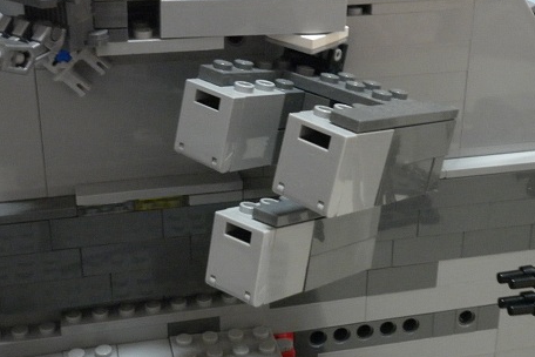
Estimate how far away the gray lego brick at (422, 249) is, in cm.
25.5
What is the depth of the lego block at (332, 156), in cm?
18.0
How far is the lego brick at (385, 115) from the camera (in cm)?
19.0
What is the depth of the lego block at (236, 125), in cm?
19.9
